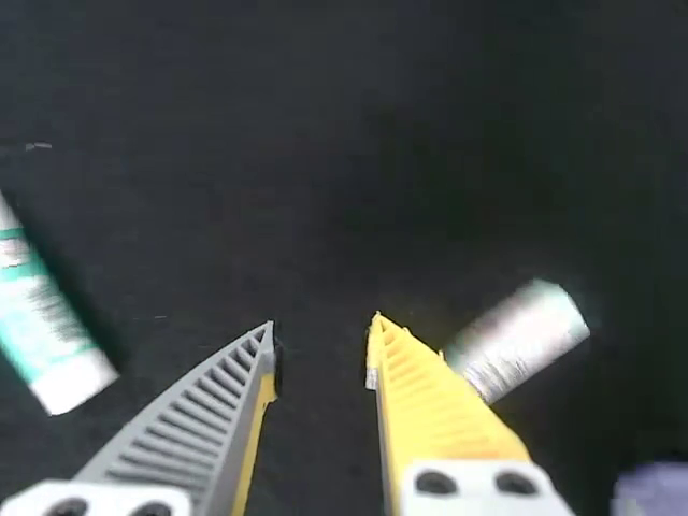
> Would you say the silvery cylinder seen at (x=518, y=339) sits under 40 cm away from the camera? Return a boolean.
true
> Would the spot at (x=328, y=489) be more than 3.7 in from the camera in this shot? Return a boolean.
true
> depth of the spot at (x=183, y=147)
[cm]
Approximately 17.8 cm.
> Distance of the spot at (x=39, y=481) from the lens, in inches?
7.2 in, roughly.
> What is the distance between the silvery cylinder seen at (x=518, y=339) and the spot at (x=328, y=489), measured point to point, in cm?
About 9.2 cm.
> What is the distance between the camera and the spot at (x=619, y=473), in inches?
Somewhere near 7.5 in.
